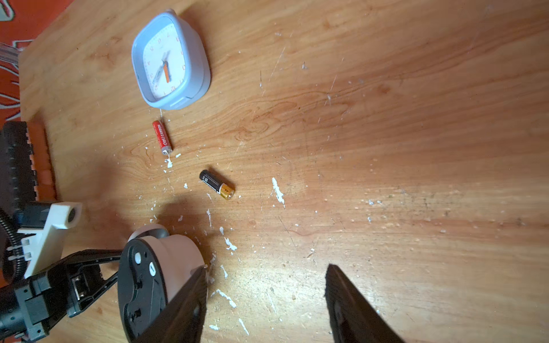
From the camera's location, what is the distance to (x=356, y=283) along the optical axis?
0.179 meters

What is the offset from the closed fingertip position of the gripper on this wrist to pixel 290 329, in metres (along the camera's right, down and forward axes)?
(0.023, 0.111, 0.110)

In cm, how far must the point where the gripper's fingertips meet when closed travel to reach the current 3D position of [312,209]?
11.2

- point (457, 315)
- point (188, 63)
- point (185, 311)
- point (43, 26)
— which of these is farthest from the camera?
point (43, 26)

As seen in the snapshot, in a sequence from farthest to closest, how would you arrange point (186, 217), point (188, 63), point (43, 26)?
1. point (43, 26)
2. point (186, 217)
3. point (188, 63)

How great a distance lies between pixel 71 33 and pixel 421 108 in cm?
64.7

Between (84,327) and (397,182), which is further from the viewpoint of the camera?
(84,327)

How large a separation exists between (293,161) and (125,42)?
362 millimetres

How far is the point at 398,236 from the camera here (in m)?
0.166

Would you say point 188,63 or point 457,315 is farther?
point 188,63

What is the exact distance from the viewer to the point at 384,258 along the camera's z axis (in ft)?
0.559

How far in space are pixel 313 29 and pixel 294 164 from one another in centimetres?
13.1

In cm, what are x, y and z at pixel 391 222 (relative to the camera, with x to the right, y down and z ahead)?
(10.8, 4.5, 16.9)

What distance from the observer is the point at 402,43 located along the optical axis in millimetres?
167

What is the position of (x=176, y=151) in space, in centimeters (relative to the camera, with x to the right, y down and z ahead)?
(-13.4, -2.1, 27.9)

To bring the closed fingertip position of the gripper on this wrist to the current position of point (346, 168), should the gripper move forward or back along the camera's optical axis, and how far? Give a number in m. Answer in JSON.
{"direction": "forward", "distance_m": 0.089}

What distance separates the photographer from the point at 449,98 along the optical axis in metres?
0.153

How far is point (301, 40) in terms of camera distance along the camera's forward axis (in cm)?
20.4

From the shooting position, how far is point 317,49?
7.76 inches

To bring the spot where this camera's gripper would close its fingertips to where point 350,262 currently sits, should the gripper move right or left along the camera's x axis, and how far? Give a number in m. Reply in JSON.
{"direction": "right", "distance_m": 0.077}

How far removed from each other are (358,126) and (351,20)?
0.095 meters

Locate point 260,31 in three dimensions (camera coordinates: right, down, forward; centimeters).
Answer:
(-1.0, -14.7, 22.4)

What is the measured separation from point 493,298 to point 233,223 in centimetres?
23.2

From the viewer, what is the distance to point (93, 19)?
37.8 centimetres

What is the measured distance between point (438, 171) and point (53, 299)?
40.6 cm

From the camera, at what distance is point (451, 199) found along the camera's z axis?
0.499ft

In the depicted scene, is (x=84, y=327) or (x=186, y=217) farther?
(x=84, y=327)
